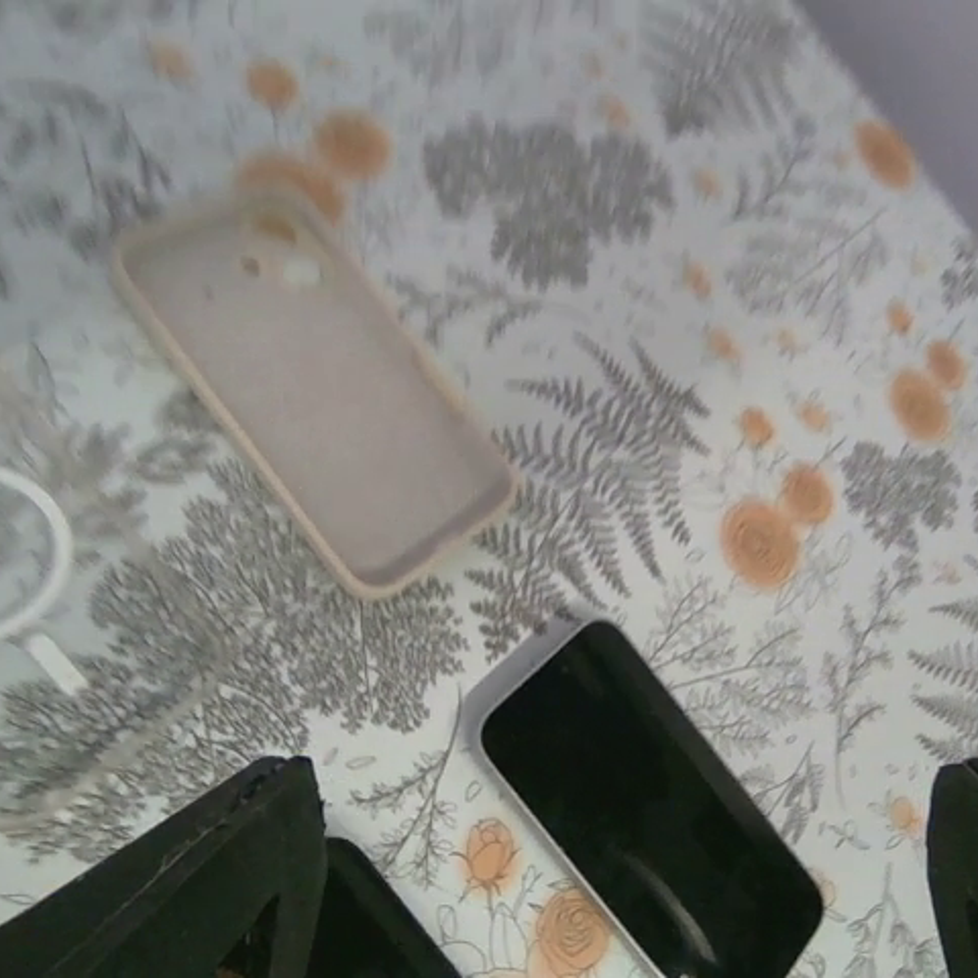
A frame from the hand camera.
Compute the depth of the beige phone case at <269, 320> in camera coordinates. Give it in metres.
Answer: about 0.317 m
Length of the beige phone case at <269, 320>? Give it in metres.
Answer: about 0.154 m
